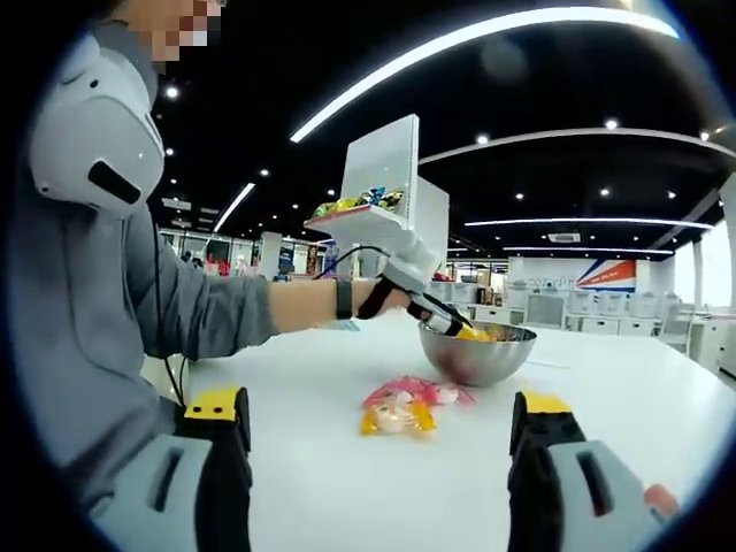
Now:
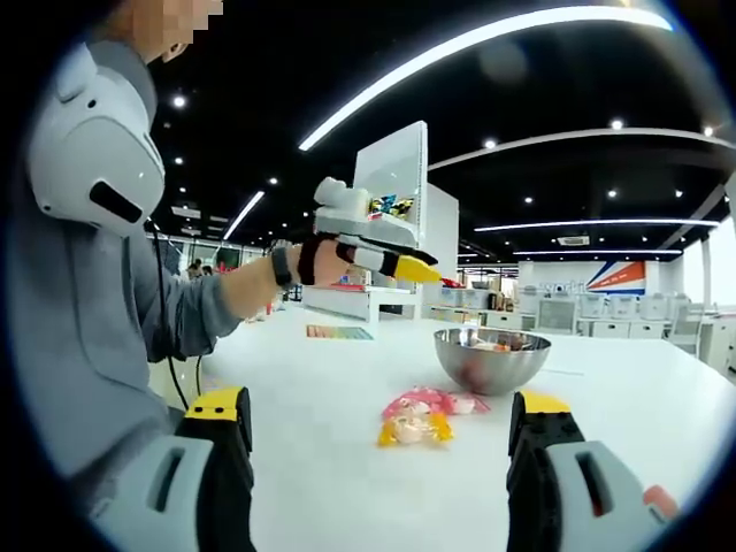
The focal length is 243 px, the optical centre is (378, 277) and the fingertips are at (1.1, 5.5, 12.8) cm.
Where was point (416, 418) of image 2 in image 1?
[398, 407]
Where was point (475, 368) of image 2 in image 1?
[459, 358]
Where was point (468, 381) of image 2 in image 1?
[452, 371]
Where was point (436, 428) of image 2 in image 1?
[416, 417]
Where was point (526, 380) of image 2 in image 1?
[512, 371]
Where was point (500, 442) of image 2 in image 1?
[485, 433]
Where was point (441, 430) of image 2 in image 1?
[422, 420]
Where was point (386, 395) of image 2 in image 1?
[370, 384]
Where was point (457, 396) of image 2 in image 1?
[440, 386]
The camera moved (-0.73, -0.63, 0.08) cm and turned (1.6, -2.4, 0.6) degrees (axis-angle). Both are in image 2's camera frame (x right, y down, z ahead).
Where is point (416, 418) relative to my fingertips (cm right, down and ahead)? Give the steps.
Match in image 1: (398, 407)
Lens distortion: too large to triangulate
Depth ~ 23.1 cm
Right of the camera ~ 4.2 cm
Down from the camera ~ 15.4 cm
From the fingertips = (right, down, depth) - fingertips = (4.2, 15.4, 23.1) - (1.1, 5.5, 12.8) = (3.1, 9.9, 10.3) cm
Between the fingers? no
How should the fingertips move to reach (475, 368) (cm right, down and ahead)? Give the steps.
Match in image 1: (459, 358)
Lens distortion: too large to triangulate
Depth ~ 28.7 cm
Right of the camera ~ 12.8 cm
Down from the camera ~ 12.1 cm
From the fingertips = (right, down, depth) - fingertips = (12.8, 12.1, 28.7) - (1.1, 5.5, 12.8) = (11.7, 6.6, 15.9) cm
Between the fingers? no
